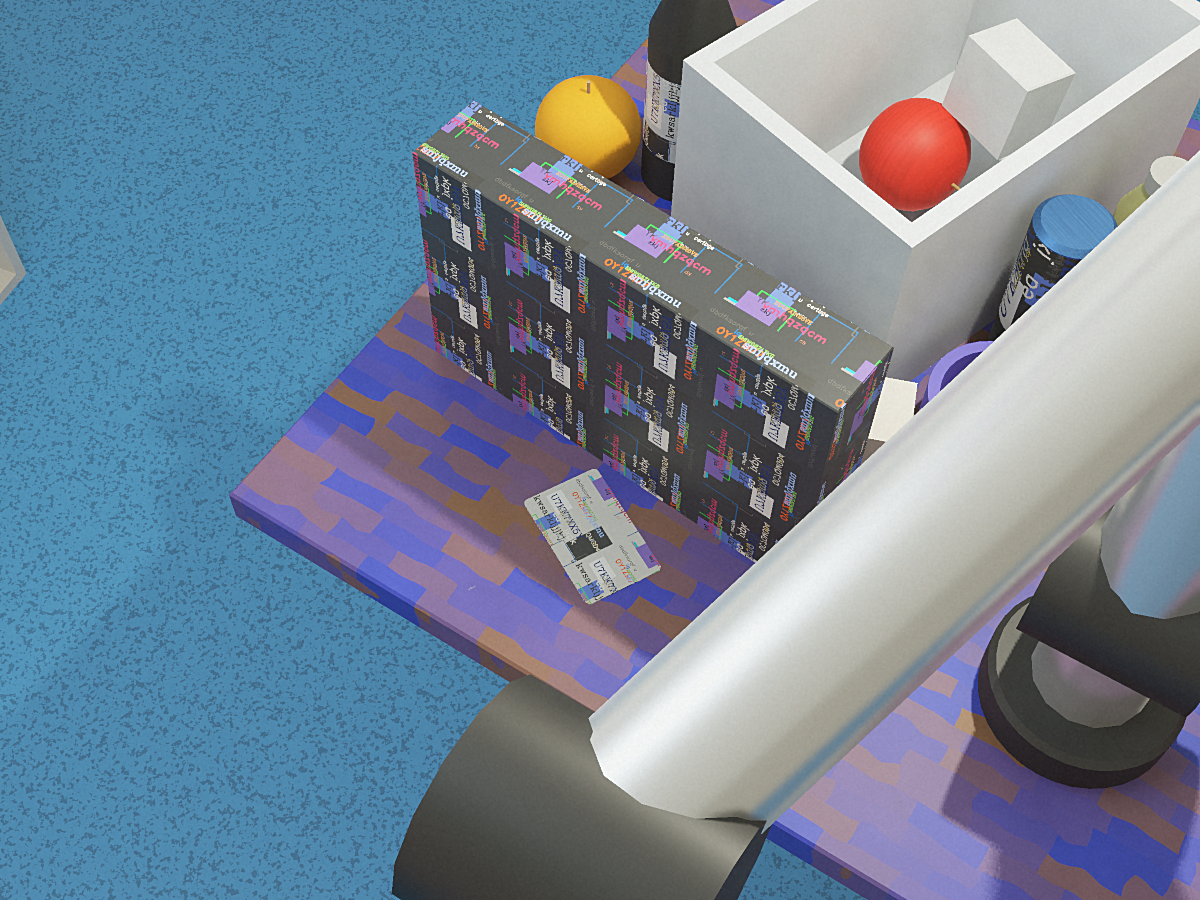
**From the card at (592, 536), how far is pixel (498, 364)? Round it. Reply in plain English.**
The card at (592, 536) and pixel (498, 364) are 13 centimeters apart.

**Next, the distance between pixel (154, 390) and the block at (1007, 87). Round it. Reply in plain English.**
Between pixel (154, 390) and the block at (1007, 87), the distance is 142 centimeters.

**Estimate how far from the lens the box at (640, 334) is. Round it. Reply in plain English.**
From where the picture was taken, the box at (640, 334) is about 89 centimeters away.

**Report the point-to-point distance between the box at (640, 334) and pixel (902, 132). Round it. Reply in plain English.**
The box at (640, 334) and pixel (902, 132) sit about 31 centimeters from each other.

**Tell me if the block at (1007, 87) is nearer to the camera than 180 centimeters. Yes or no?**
Yes.

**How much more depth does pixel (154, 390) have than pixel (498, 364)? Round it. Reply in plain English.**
Pixel (154, 390) is farther from the camera than pixel (498, 364) by 112 centimeters.

